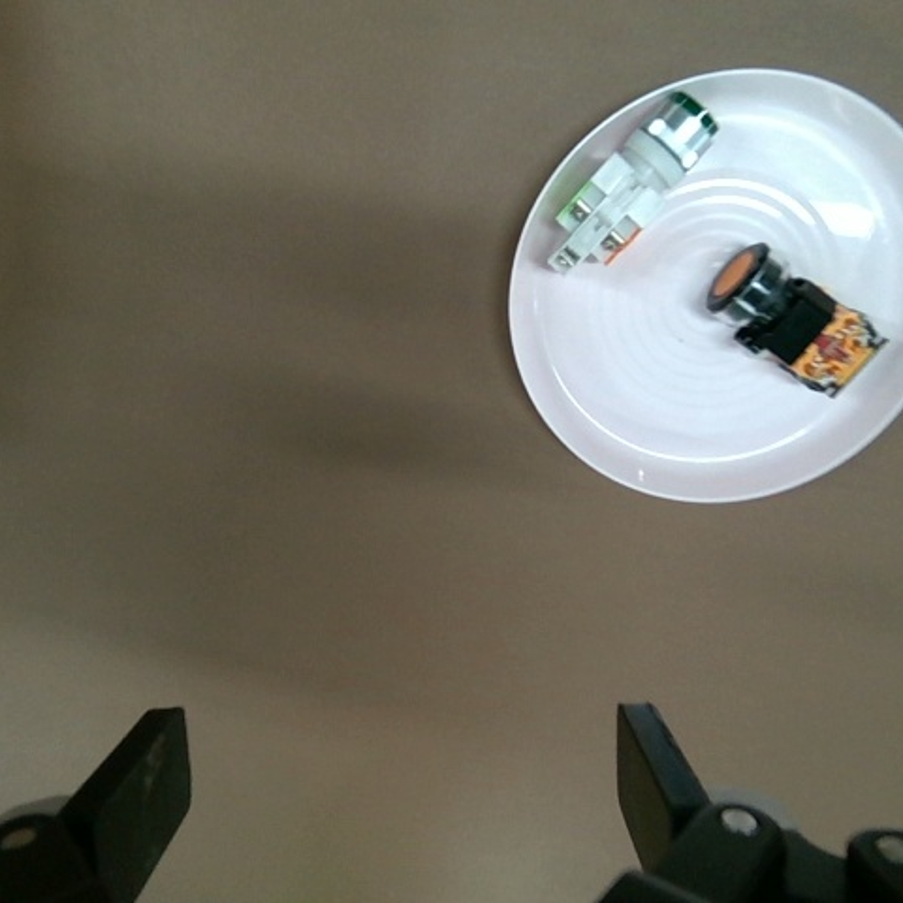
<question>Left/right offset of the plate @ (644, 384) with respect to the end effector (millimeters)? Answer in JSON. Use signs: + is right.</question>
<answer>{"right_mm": 105}</answer>
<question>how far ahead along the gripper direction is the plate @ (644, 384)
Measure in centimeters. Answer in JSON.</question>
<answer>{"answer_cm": 19.1}</answer>
